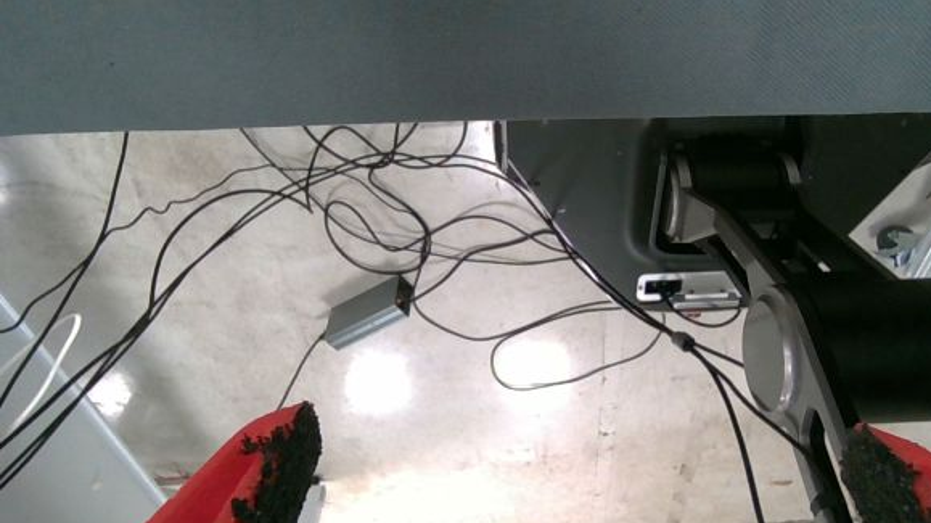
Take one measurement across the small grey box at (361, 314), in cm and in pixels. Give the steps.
Actual span ≈ 21.6 cm
Opposite edges: (325, 333), (412, 290)
Span in pixels = √((412 − 325)² + (333 − 290)²) = 97 px
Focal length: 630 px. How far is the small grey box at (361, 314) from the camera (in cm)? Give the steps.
Depth = focal length × actual span / span in pixels = 630 × 21.6 / 97 = 140.3 cm
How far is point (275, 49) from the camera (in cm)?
17.6
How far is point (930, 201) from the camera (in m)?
1.272
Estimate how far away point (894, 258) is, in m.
1.315
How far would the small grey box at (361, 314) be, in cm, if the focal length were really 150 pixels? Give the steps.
Depth = focal length × actual span / span in pixels = 150 × 21.6 / 97 = 33.4 cm
